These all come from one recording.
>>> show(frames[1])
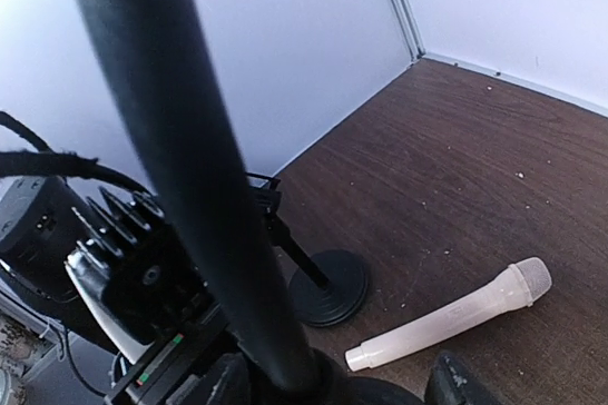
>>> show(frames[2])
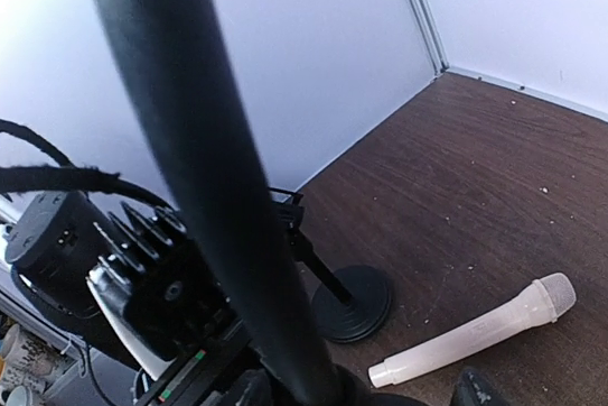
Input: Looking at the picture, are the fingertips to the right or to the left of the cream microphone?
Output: left
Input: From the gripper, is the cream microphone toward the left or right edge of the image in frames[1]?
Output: right
